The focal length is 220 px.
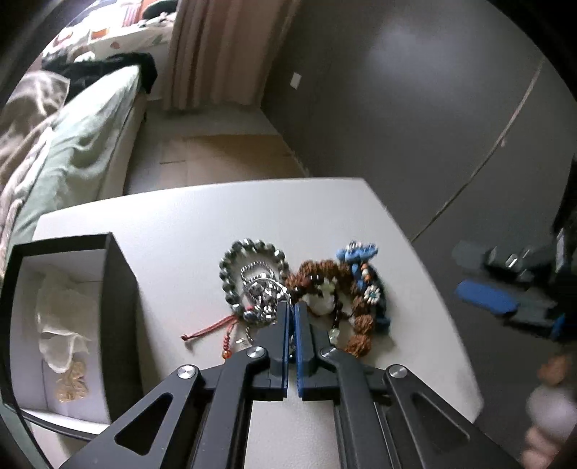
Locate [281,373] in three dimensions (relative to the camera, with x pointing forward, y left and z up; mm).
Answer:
(73, 3, -45)

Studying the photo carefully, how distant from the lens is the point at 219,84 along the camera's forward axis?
42.24 inches

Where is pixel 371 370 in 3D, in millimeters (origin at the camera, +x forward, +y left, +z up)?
(73, -31, -46)

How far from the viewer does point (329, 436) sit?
4.61 inches

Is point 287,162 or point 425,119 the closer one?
point 425,119

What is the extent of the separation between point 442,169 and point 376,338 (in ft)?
1.735

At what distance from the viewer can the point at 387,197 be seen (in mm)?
657

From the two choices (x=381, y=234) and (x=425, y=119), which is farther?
(x=425, y=119)

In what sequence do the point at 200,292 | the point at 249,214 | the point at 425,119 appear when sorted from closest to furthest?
the point at 200,292, the point at 249,214, the point at 425,119

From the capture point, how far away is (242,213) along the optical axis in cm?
20.8

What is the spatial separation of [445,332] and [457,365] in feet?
0.145

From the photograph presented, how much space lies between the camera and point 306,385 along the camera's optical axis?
0.221 ft

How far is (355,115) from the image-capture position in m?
0.688

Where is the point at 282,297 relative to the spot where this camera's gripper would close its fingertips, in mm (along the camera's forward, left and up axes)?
(23, 5, 2)

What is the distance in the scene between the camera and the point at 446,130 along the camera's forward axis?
41.4cm

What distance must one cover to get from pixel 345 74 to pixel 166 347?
98.5 centimetres

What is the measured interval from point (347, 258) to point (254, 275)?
0.257 ft

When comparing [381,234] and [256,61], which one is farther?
[256,61]

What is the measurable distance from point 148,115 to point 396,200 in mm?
1516

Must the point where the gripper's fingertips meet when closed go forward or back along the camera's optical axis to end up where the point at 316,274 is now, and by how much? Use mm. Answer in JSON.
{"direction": "forward", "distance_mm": 38}

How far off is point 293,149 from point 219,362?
116.7 cm

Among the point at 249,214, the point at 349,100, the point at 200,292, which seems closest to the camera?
the point at 200,292

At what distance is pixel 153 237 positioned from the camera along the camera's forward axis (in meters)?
0.166

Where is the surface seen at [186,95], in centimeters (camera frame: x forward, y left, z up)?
(100.9, 64.1, 96.1)

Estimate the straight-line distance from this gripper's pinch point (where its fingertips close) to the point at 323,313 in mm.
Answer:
42

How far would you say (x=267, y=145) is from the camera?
111.4 cm

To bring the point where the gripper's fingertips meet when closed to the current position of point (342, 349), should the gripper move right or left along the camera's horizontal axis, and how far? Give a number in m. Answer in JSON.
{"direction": "right", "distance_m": 0.040}
